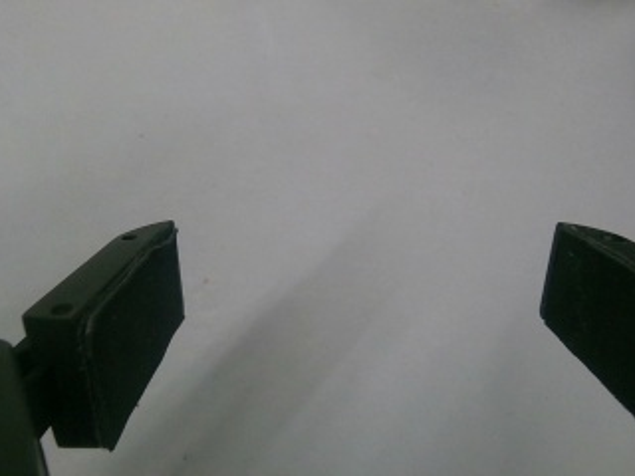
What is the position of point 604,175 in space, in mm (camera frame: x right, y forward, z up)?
(136, 203, 30)

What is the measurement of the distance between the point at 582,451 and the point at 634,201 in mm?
120

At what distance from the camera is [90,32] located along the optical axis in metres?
0.186

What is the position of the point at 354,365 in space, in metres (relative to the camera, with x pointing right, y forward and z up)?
(0.012, 0.141, -0.042)

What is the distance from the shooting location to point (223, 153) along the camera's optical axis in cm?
17.0

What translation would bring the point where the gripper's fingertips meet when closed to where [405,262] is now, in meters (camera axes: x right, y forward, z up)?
(0.023, 0.050, -0.003)

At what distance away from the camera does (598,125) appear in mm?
219

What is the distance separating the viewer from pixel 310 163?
0.576 ft

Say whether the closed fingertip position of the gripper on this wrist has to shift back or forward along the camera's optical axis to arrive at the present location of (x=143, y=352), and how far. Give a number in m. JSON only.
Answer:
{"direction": "back", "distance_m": 0.031}

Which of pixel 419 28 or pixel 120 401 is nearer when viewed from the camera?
pixel 120 401

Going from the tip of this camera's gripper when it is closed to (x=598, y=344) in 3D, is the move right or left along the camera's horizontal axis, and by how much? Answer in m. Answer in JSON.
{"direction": "right", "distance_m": 0.043}

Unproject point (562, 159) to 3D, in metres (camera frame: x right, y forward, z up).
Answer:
(0.116, 0.203, 0.037)

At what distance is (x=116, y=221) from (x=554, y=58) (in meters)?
0.241

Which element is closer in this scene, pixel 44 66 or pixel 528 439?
pixel 528 439

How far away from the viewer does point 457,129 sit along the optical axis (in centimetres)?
19.9

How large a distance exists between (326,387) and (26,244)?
0.108 meters

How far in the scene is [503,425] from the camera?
142 millimetres

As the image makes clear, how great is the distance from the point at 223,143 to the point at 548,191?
0.473ft

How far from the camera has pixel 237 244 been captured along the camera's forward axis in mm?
153

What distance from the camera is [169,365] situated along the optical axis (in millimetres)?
130

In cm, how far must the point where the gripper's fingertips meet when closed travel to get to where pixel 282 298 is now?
4.4

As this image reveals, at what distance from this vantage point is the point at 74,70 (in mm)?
175

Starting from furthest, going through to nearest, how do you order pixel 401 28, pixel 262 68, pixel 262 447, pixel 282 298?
pixel 401 28 → pixel 262 68 → pixel 282 298 → pixel 262 447

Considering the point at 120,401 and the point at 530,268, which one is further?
the point at 530,268

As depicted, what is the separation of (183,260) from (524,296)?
12.8 centimetres

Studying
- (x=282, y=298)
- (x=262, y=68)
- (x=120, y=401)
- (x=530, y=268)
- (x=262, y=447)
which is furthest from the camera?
(x=262, y=68)

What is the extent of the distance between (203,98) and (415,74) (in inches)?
4.09
